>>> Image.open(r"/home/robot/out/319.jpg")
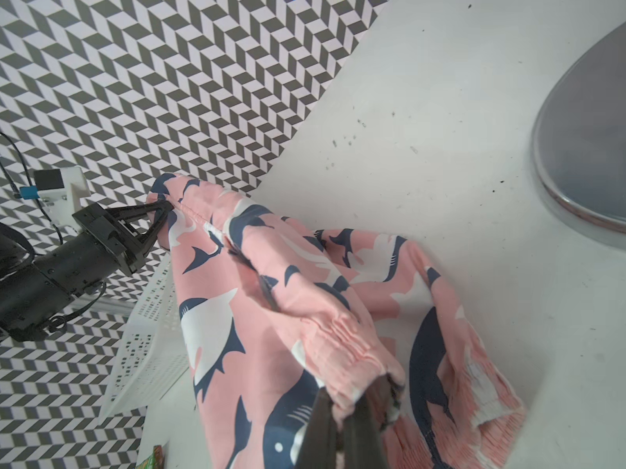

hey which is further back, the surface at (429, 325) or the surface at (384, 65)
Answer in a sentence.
Checking the surface at (429, 325) against the surface at (384, 65), the farther from the camera turns out to be the surface at (384, 65).
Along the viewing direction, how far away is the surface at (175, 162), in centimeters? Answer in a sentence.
The range from the camera to the surface at (175, 162) is 58.3 cm.
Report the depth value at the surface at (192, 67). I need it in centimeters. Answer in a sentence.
The distance between the lens and the surface at (192, 67) is 48.0 cm.
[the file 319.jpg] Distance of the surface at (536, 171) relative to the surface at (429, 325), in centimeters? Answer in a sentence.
Measured point to point, the surface at (429, 325) and the surface at (536, 171) are 12.7 cm apart.
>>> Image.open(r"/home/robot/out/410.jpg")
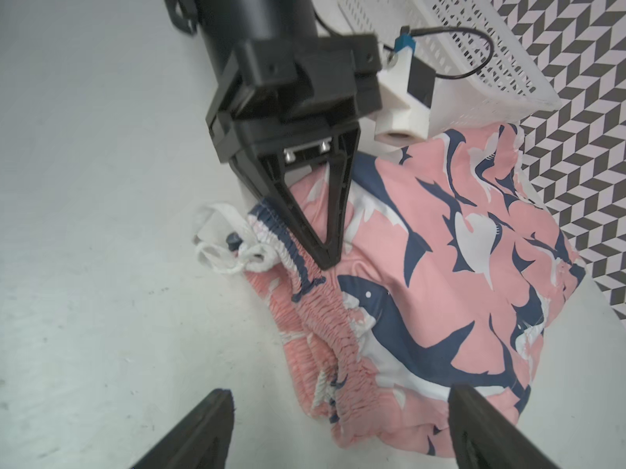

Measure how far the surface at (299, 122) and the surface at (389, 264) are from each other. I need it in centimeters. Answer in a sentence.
As the crow flies, the surface at (299, 122) to the surface at (389, 264) is 9.9 cm.
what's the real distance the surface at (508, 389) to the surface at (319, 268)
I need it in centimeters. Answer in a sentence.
The segment joining the surface at (508, 389) and the surface at (319, 268) has a length of 16.2 cm.
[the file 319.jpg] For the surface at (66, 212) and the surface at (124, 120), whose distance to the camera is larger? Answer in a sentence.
Of the surface at (66, 212) and the surface at (124, 120), the more distant from the viewpoint is the surface at (124, 120).
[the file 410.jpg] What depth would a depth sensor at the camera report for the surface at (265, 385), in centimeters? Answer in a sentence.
Looking through the camera, the surface at (265, 385) is about 17.1 cm away.
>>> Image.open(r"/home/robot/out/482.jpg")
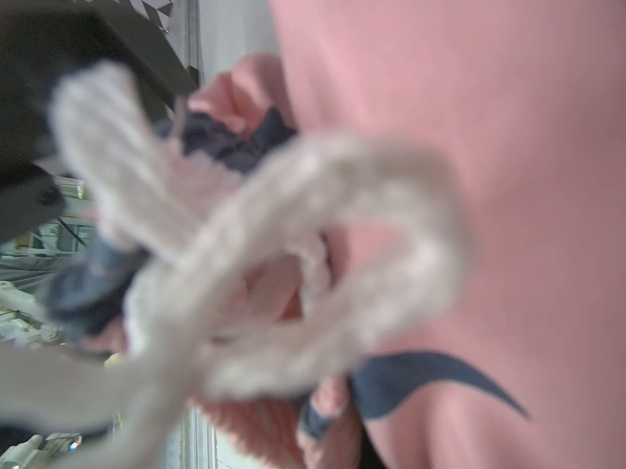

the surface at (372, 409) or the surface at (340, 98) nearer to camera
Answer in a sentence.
Of the surface at (372, 409) and the surface at (340, 98), the shallower in depth is the surface at (340, 98).
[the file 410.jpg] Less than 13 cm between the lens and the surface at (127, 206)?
no
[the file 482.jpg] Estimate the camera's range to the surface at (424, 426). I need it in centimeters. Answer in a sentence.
In camera coordinates, the surface at (424, 426) has a depth of 7.6 cm.
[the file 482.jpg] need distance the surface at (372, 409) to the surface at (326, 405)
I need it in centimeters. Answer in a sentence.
The real-world distance between the surface at (372, 409) and the surface at (326, 405) is approximately 1.4 cm.
